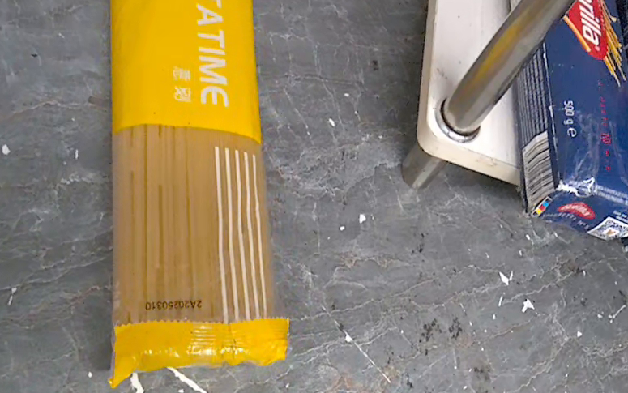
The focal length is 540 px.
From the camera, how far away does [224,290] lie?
291 millimetres

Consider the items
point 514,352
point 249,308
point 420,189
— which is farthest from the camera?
point 420,189

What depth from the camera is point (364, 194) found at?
14.67 inches

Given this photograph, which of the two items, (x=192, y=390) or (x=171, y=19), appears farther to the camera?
(x=171, y=19)

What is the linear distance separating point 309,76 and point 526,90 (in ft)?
0.49

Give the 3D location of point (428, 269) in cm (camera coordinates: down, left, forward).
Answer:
(4.7, -7.9, 36.0)

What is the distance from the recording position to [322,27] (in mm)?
428

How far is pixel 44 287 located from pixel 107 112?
0.345 ft

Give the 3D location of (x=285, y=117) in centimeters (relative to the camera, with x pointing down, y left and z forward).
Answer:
(-4.7, 1.5, 38.4)

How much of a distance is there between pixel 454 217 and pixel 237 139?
0.16 metres

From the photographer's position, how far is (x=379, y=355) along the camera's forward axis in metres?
0.32

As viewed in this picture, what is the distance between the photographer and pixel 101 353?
0.953ft

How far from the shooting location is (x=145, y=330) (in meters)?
0.27

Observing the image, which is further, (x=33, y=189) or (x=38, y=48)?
(x=38, y=48)

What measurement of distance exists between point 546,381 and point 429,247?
0.12 meters

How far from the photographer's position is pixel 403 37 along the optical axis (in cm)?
44.6

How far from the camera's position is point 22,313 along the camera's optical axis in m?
0.29

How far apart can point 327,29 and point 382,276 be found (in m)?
0.18

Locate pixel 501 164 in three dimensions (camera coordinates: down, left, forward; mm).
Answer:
(-18, -118, 332)

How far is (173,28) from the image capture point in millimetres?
356

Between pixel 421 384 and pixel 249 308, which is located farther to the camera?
pixel 421 384

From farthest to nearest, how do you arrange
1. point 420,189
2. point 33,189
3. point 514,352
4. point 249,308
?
point 420,189 > point 514,352 > point 33,189 > point 249,308

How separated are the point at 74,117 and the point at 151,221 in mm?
88
